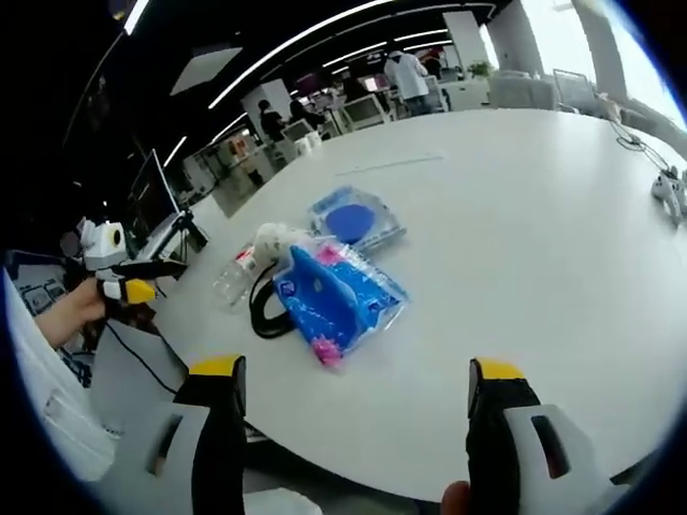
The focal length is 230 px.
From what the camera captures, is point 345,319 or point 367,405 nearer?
point 367,405

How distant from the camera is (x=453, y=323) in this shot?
19.4 centimetres

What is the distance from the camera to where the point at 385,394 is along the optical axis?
0.560ft

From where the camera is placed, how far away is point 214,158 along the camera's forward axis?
4191 mm

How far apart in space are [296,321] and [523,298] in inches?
9.38

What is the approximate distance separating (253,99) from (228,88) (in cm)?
84.8

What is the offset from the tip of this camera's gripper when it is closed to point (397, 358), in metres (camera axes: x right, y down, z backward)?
(0.028, 0.034, -0.064)

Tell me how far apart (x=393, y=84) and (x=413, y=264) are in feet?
9.560

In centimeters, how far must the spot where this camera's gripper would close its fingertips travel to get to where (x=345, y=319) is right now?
8.9

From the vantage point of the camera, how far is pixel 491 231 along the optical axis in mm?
254

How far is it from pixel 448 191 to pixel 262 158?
4.713 metres

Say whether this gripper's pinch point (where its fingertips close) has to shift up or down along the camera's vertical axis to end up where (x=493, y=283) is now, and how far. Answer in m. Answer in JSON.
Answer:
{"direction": "up", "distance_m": 0.032}

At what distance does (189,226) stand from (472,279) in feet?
2.995

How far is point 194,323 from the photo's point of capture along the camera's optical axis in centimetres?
35.9

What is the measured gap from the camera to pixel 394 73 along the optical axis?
199.0 centimetres

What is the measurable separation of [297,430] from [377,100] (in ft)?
8.955

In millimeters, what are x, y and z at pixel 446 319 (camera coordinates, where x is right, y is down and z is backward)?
(87, 56, -200)

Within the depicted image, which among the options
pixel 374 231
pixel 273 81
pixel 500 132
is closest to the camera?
pixel 374 231

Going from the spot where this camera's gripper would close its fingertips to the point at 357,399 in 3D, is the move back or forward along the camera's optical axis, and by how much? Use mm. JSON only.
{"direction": "forward", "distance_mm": 48}

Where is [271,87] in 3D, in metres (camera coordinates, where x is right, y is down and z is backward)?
(-2.032, -4.220, -4.011)

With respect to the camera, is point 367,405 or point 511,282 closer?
point 367,405

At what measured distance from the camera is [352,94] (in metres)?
2.076

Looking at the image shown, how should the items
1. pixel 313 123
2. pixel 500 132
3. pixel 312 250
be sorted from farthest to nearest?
1. pixel 313 123
2. pixel 500 132
3. pixel 312 250

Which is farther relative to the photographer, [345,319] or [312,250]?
[312,250]

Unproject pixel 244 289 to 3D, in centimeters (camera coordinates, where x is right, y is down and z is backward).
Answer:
(-18.3, 4.6, -34.2)

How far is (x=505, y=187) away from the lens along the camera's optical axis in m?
0.302

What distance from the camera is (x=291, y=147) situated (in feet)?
9.775
